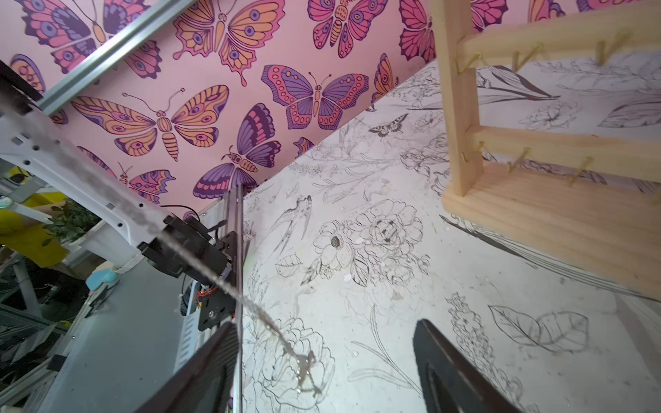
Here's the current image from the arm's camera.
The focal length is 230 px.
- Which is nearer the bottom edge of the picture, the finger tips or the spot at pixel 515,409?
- the spot at pixel 515,409
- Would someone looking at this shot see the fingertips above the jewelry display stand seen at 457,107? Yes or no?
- no
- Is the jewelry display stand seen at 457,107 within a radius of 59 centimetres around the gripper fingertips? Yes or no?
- yes
